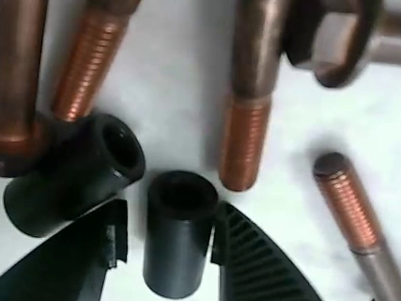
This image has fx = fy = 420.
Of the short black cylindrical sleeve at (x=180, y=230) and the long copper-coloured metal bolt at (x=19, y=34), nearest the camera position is the long copper-coloured metal bolt.
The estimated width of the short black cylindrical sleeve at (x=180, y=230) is 1.7 centimeters.
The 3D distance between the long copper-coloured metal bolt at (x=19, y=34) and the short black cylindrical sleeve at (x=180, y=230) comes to 6.1 centimeters.
